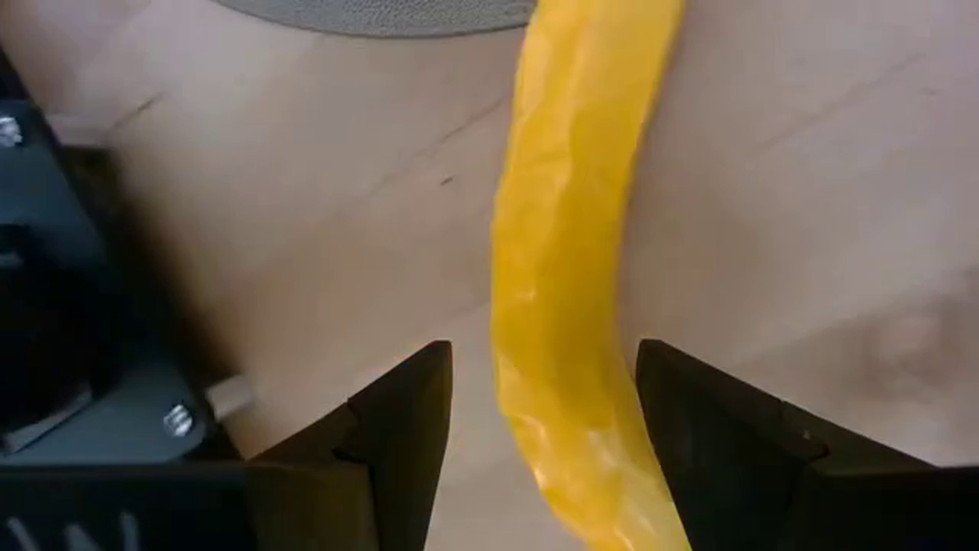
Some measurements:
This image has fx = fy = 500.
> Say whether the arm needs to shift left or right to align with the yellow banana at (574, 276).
right
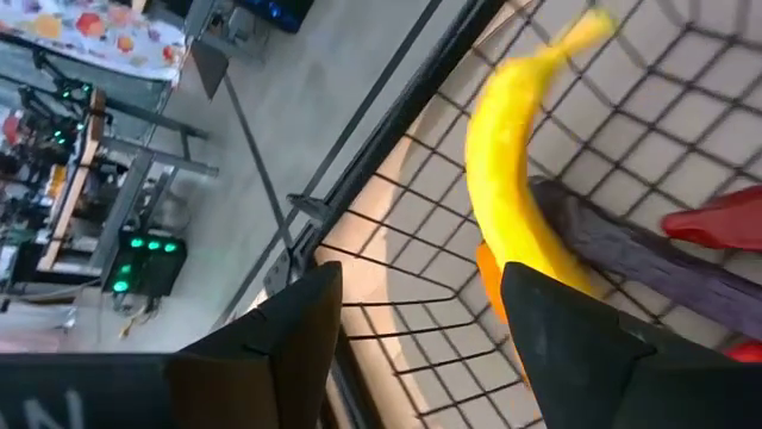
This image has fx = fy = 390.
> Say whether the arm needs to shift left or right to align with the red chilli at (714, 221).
right
